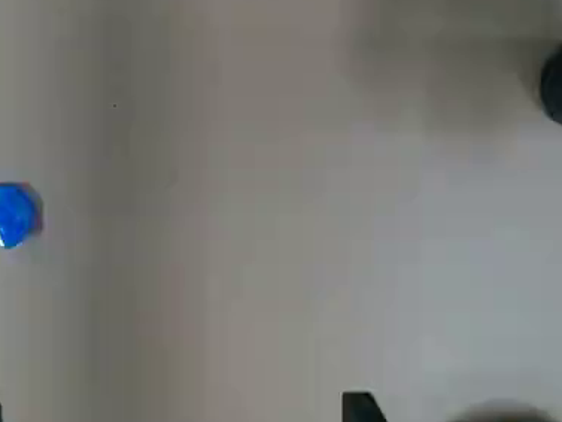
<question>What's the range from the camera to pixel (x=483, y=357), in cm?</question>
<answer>69.0 centimeters</answer>
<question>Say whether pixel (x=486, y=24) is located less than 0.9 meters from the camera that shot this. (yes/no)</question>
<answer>Yes</answer>
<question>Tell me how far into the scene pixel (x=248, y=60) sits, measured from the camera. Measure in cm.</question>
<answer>61.5 centimeters</answer>
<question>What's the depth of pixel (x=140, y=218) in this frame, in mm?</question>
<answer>618 millimeters</answer>
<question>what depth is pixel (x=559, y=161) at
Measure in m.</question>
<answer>0.675 meters</answer>
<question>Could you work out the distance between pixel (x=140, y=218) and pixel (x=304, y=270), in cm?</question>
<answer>19.0 centimeters</answer>
